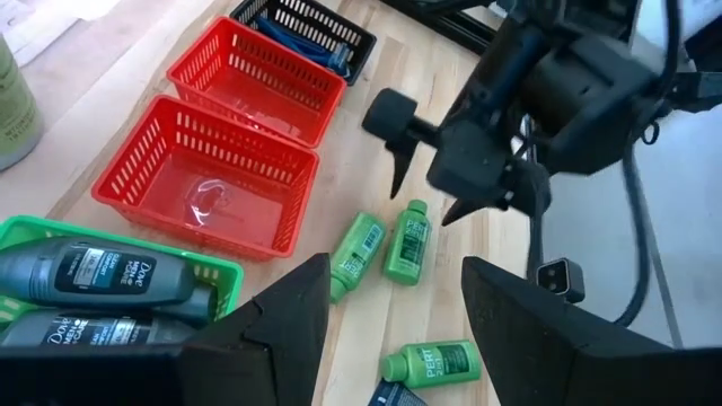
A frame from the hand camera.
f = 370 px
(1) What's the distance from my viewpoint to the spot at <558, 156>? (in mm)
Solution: 237mm.
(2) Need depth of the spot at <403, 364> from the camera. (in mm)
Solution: 326mm.
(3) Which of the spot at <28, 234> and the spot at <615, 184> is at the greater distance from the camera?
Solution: The spot at <615, 184>.
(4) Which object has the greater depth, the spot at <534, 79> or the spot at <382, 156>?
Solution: The spot at <382, 156>.
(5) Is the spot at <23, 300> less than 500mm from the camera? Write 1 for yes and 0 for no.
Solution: 1
